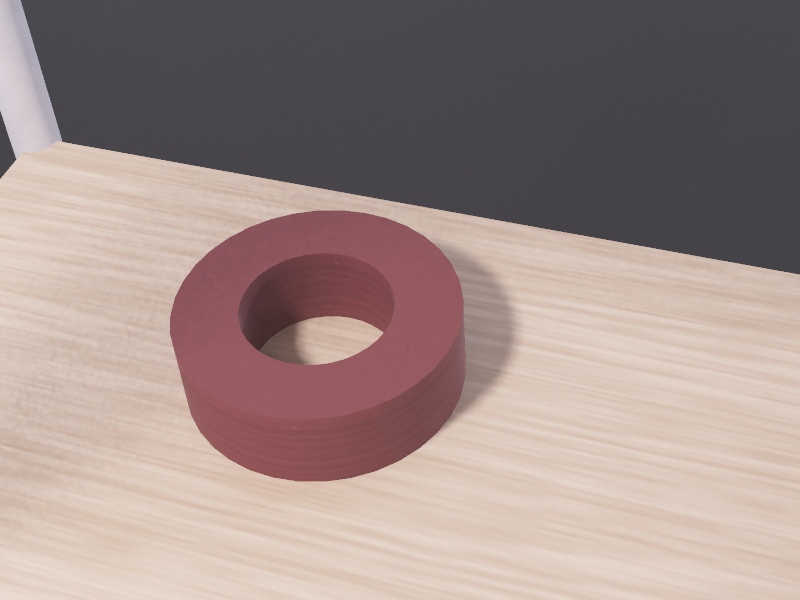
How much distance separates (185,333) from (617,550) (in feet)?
0.31

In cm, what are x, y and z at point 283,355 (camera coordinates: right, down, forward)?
(-2.5, 1.2, 29.4)

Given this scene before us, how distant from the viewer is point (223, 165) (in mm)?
846

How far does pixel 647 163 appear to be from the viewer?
823 millimetres

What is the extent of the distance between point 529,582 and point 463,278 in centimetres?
8.2

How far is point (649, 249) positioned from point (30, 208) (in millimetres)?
150

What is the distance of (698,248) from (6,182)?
1.648ft

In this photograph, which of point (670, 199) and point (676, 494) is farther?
point (670, 199)

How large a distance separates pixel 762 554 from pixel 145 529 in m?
0.12

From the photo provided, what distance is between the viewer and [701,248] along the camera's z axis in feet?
2.52

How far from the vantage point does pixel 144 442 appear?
0.28 metres

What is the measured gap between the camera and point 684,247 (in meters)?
0.77

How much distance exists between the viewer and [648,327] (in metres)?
0.29

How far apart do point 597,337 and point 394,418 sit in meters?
0.06

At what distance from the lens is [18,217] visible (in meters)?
0.33

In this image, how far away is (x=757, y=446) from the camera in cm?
26.8

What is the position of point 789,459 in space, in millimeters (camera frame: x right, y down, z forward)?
(76, 31, 266)

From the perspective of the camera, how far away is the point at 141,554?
25.9cm

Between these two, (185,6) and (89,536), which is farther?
(185,6)

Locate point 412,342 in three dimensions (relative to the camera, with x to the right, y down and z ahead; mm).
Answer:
(2, 8, 268)

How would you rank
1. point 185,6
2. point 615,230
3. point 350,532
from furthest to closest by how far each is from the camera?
point 185,6
point 615,230
point 350,532

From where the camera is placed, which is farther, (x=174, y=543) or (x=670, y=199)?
(x=670, y=199)

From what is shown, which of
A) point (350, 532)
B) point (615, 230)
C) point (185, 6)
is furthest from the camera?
point (185, 6)
